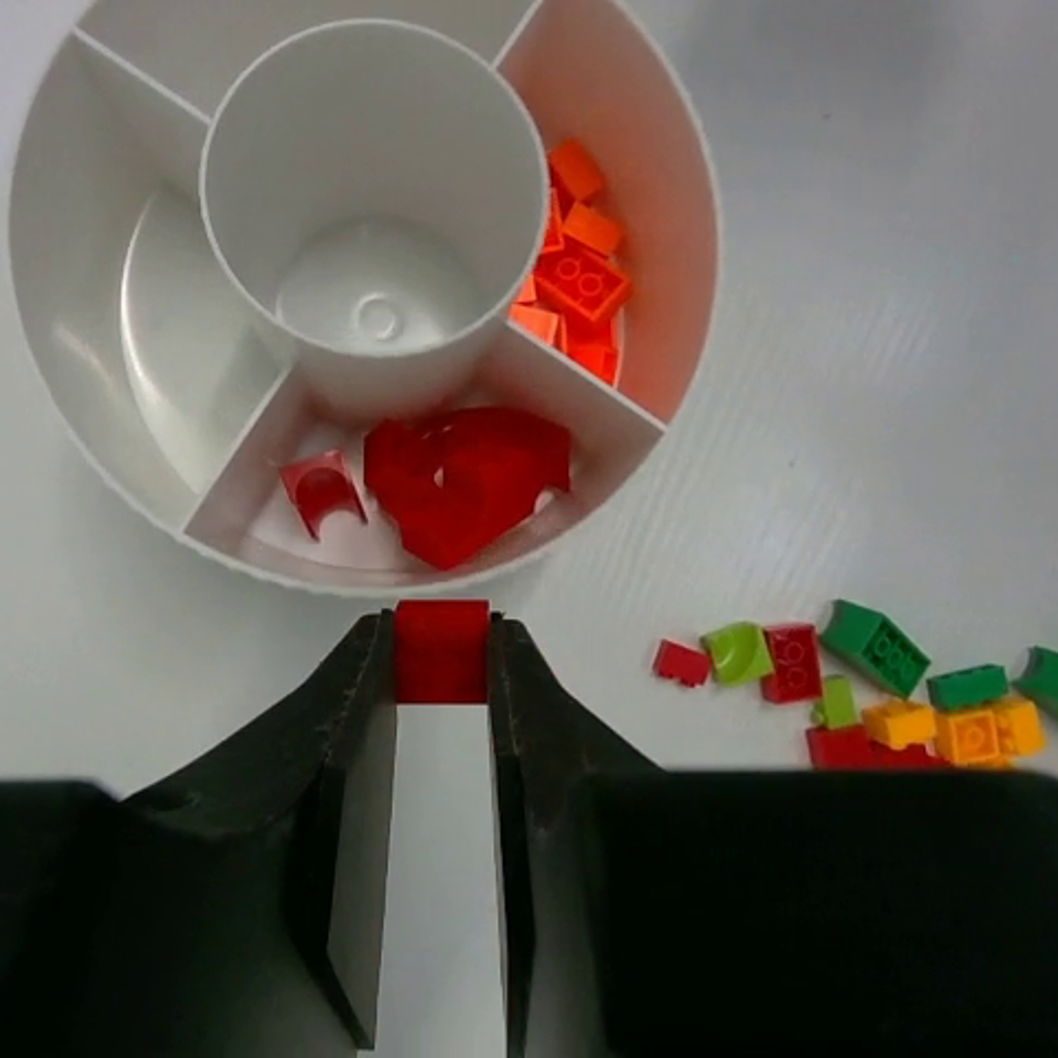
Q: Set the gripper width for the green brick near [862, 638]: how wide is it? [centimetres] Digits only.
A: 1.8
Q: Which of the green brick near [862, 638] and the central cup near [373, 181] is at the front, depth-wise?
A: central cup
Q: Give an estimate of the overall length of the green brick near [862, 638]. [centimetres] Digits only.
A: 3.5
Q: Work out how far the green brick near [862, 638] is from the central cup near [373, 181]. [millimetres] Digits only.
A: 197
